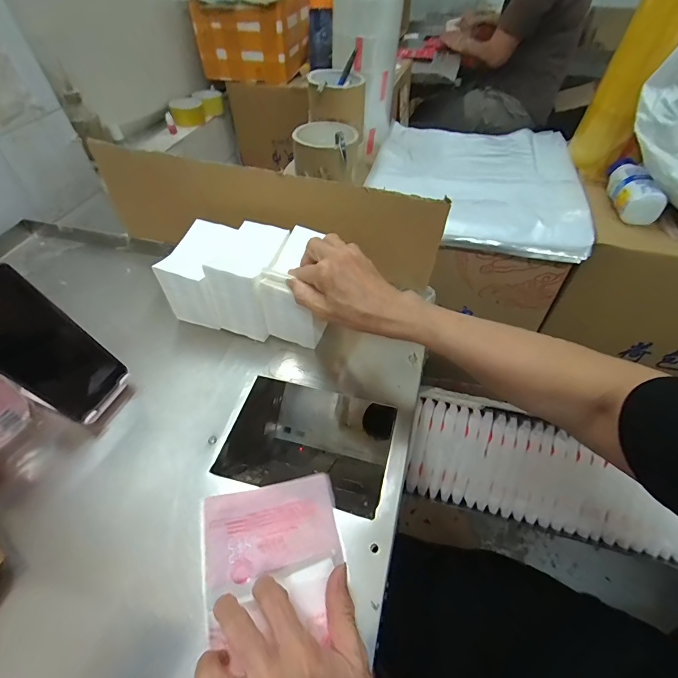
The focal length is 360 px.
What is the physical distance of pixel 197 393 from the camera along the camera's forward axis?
0.432 meters

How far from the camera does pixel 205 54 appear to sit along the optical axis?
101.4 centimetres

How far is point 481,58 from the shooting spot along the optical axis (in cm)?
136.8

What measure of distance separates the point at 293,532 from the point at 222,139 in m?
1.140

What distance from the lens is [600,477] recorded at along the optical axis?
0.411 metres

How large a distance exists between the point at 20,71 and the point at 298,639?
0.880 metres

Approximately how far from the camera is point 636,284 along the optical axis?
532 millimetres

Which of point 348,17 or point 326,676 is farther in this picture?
point 348,17

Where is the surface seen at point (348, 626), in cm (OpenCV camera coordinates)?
(0.7, 21.0, 26.7)

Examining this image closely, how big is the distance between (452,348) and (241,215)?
0.334 metres

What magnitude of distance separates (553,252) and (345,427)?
1.281 feet

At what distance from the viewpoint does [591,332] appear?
0.627m

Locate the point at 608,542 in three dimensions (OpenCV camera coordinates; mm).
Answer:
(305, 231, 414)

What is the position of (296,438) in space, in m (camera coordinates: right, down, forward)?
(-0.067, 0.157, 0.571)

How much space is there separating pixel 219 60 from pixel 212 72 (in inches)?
1.82

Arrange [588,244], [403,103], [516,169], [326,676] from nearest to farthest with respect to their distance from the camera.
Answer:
[326,676] < [588,244] < [516,169] < [403,103]

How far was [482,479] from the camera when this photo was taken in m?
0.446

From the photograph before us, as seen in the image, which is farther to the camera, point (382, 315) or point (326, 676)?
point (382, 315)

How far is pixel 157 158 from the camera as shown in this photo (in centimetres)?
46.6

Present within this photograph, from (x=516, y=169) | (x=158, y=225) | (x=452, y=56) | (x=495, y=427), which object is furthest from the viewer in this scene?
(x=452, y=56)

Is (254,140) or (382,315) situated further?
(254,140)

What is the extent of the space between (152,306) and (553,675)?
0.653m

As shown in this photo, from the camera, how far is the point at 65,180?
69.0cm
